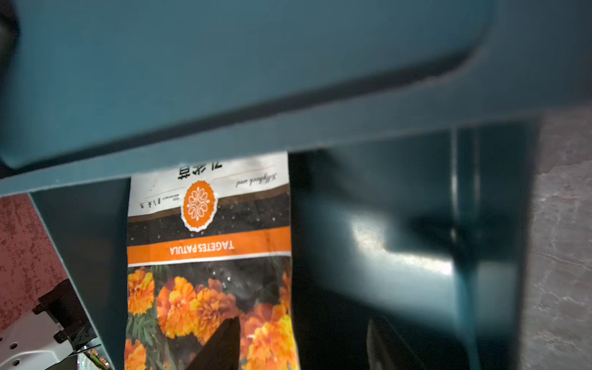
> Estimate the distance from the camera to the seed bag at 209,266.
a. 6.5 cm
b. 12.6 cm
b
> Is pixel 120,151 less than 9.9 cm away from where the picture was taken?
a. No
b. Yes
b
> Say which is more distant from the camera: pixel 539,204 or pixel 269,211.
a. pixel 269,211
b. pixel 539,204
b
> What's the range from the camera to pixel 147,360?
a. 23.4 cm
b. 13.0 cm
b
